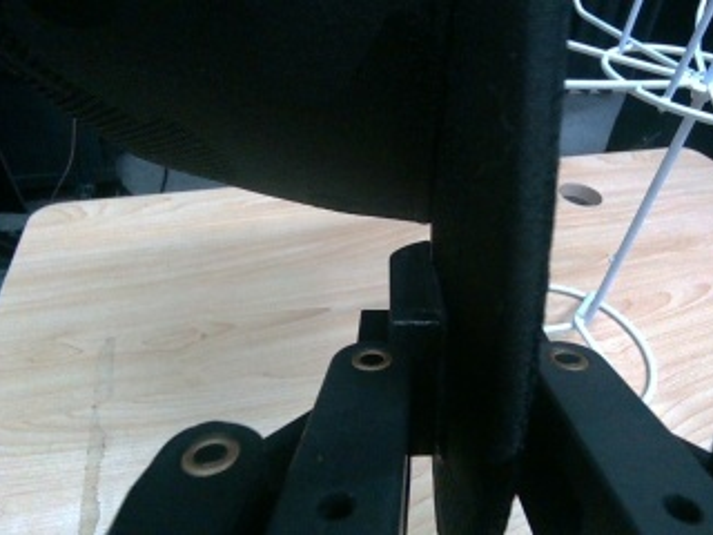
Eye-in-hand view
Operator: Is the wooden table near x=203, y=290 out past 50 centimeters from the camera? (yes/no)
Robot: No
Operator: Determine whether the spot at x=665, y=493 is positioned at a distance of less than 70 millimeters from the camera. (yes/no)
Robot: Yes
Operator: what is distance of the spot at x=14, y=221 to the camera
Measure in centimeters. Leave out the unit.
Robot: 127
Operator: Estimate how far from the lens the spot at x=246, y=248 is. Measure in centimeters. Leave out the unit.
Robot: 43
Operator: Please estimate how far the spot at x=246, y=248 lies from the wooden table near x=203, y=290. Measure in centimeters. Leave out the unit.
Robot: 6
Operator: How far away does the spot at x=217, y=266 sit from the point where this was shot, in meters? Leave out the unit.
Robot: 0.41
